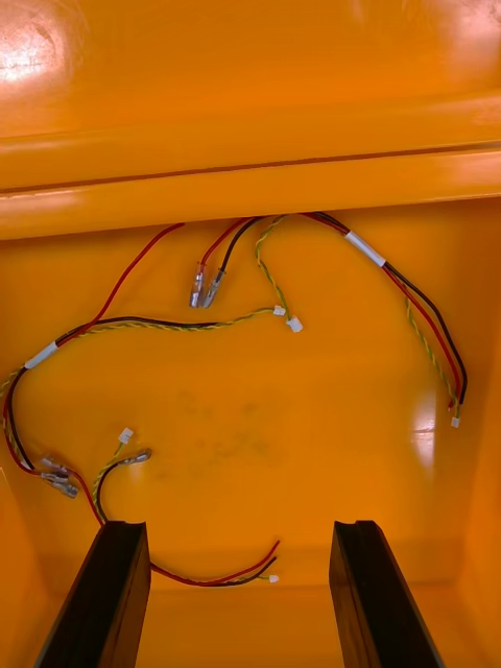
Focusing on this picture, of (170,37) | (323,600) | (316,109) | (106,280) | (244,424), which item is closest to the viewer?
(316,109)

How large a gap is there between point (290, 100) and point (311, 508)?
236 mm

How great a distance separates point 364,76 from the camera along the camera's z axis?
0.575 feet

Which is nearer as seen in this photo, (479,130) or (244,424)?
(479,130)

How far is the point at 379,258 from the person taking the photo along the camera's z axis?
20.2 centimetres

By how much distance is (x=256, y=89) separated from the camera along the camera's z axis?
0.583 ft

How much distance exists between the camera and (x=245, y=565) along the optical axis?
0.949 ft

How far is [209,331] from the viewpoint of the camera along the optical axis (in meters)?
0.222

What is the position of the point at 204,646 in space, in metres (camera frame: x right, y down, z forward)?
(-0.025, 0.212, 0.275)

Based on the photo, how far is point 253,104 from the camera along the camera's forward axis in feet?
0.591

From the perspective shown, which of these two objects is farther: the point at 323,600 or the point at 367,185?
the point at 323,600

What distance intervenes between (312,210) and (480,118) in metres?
0.057

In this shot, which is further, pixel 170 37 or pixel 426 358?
pixel 426 358

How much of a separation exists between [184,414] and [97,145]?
0.512 ft

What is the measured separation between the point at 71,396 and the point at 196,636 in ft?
0.624

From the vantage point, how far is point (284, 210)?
0.136 m

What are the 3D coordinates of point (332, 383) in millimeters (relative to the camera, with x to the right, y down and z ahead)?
(51, 28, 233)

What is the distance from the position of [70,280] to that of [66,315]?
0.066 ft

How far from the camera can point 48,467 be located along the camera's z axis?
0.843 feet

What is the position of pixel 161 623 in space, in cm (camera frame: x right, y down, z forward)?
(-5.7, 20.7, 29.0)

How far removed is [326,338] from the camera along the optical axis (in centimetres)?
22.2

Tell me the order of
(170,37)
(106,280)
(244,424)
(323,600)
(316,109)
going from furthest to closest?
(323,600) > (244,424) > (106,280) > (170,37) > (316,109)

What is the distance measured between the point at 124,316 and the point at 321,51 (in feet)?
0.503
